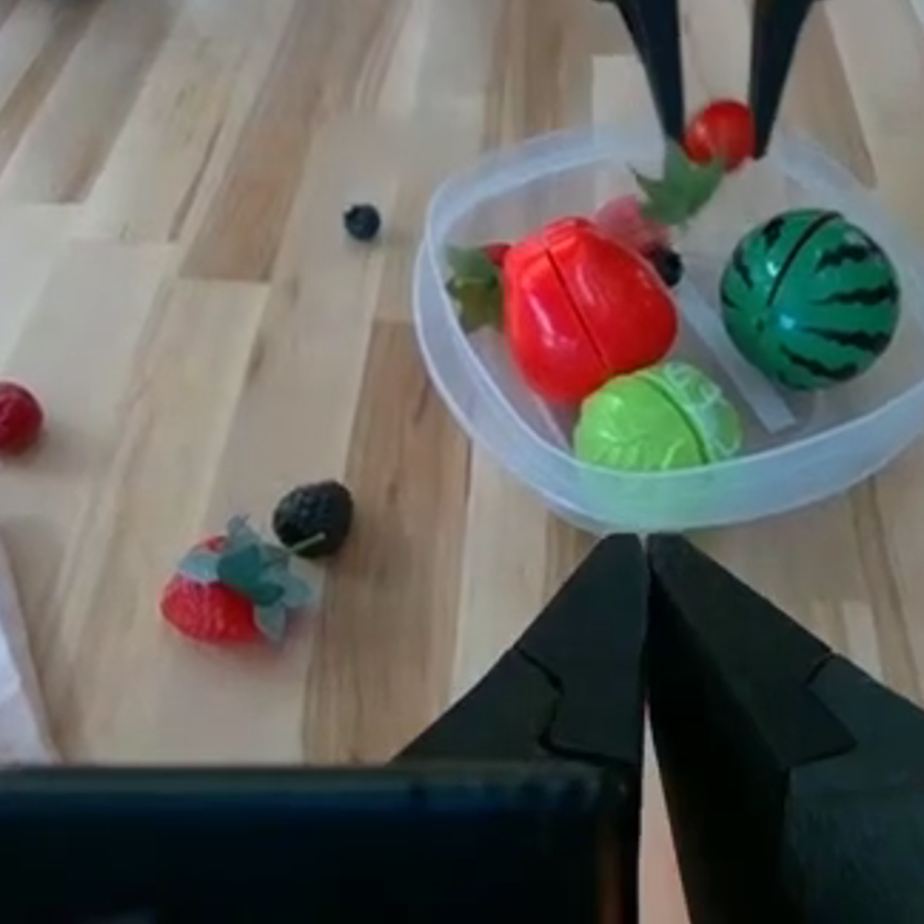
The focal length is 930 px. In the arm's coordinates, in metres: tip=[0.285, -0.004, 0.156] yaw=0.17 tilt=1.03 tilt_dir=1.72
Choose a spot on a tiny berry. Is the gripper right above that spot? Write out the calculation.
Tiny berry: pixel (357, 223)
Spot straight below the gripper: (596, 904)
Gap right in the image ≈ -0.099 m
Gap up in the image ≈ 0.259 m
Image right, in the arm's axes = (cos(yaw), sin(yaw)) = (cos(0.17), sin(0.17)) = (0.986, 0.169)
Image up, in the arm's axes = (-sin(yaw), cos(yaw)) = (-0.169, 0.986)
Move = gap right * image right + gap up * image up = -0.099 * (0.986, 0.169) + 0.259 * (-0.169, 0.986) = (-0.141, 0.239) m
New position = tip + move = (0.285, -0.004) + (-0.141, 0.239) = (0.144, 0.235) m
Length of the move = sqrt((-0.141)^2 + 0.239^2) = 0.277 m
Lined up (within 0.02 m)? 0.277 >= 0.02, so no
